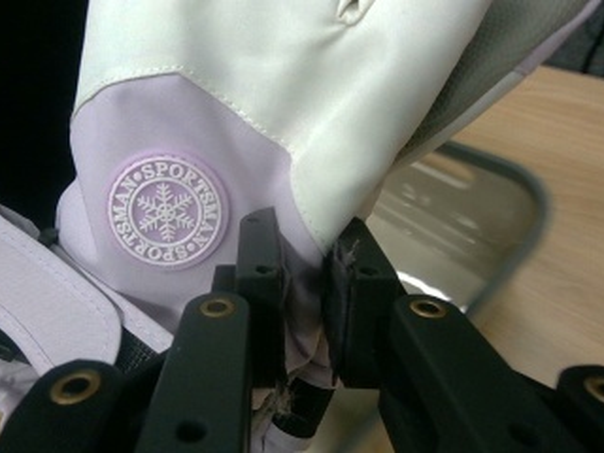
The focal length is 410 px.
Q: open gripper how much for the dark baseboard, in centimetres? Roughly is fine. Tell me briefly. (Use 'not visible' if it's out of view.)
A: not visible
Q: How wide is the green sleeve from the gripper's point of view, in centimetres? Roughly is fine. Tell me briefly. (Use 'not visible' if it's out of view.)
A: not visible
